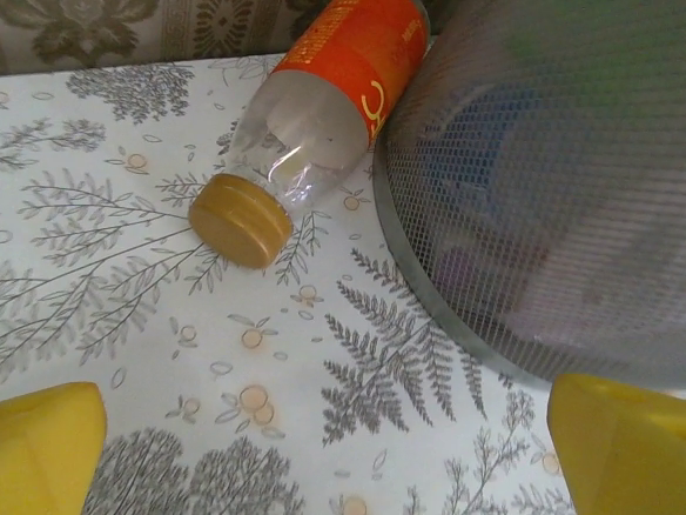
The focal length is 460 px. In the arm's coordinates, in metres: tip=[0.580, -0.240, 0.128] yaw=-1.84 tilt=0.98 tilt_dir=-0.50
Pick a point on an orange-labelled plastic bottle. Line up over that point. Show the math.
Orange-labelled plastic bottle: at (340, 68)
Spot straight below the gripper: (238, 437)
Offset right in the image ≈ 0.023 m
Offset up in the image ≈ 0.140 m
Image right, in the arm's axes = (cos(yaw), sin(yaw)) = (cos(-1.84), sin(-1.84)) = (-0.266, -0.964)
Image up, in the arm's axes = (-sin(yaw), cos(yaw)) = (0.964, -0.266)
Move = offset right × image right + offset up × image up = 0.023 × (-0.266, -0.964) + 0.140 × (0.964, -0.266) = (0.129, -0.059) m
New position = tip + move = (0.580, -0.240) + (0.129, -0.059) = (0.709, -0.299) m
Distance to move = √(0.129² + (-0.059)²) = 0.142 m
Already lined up (within 0.02 m)? 0.142 ≥ 0.02, so no
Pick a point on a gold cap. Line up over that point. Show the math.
Gold cap: at (241, 219)
Spot straight below the gripper: (238, 437)
Offset right in the image ≈ -0.011 m
Offset up in the image ≈ 0.072 m
Image right, in the arm's axes = (cos(yaw), sin(yaw)) = (cos(-1.84), sin(-1.84)) = (-0.266, -0.964)
Image up, in the arm's axes = (-sin(yaw), cos(yaw)) = (0.964, -0.266)
Move = offset right × image right + offset up × image up = -0.011 × (-0.266, -0.964) + 0.072 × (0.964, -0.266) = (0.072, -0.009) m
New position = tip + move = (0.580, -0.240) + (0.072, -0.009) = (0.652, -0.249) m
Distance to move = √(0.072² + (-0.009)²) = 0.073 m
Already lined up (within 0.02 m)? 0.073 ≥ 0.02, so no
